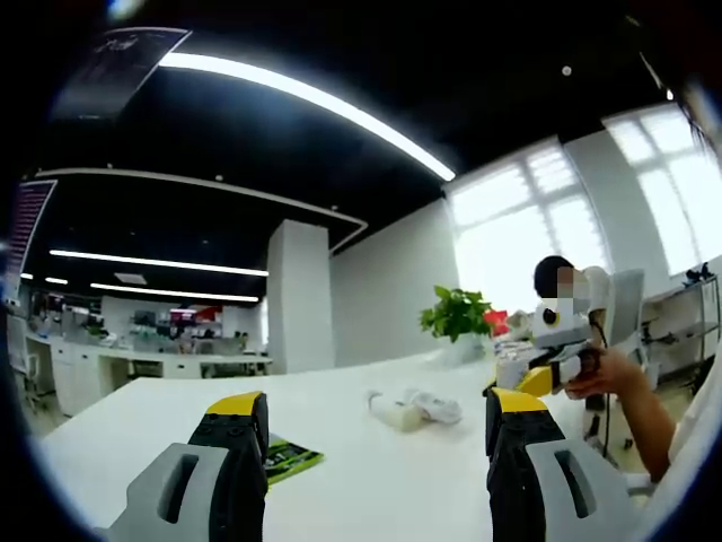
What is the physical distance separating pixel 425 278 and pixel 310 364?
70.92 inches

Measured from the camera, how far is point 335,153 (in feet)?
7.451

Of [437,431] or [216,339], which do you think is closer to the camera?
[437,431]

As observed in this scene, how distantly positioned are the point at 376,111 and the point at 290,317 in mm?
2489

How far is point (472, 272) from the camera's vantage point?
251.0 centimetres

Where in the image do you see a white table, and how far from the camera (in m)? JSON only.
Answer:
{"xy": [372, 486], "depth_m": 0.182}

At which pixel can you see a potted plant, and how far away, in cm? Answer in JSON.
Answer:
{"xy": [457, 317], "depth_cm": 101.7}

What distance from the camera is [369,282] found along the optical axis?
369.1cm

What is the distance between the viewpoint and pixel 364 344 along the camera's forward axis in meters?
3.599

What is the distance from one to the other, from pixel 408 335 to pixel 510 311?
1339mm

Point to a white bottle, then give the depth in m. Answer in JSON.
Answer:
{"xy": [396, 411], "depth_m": 0.348}

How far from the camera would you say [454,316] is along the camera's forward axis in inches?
40.35

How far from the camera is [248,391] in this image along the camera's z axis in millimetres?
669

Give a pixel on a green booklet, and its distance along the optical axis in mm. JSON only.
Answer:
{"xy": [290, 457], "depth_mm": 240}

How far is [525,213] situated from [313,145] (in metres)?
2.338

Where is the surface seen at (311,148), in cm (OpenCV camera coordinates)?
(-63.0, -142.3, 215.7)

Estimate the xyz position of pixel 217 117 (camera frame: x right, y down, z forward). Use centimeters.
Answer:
(-143.8, -154.6, 145.6)

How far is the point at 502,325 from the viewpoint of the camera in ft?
4.788

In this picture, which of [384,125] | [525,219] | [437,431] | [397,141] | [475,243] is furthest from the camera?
[475,243]

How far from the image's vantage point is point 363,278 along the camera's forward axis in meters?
3.817

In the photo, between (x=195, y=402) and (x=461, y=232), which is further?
(x=461, y=232)
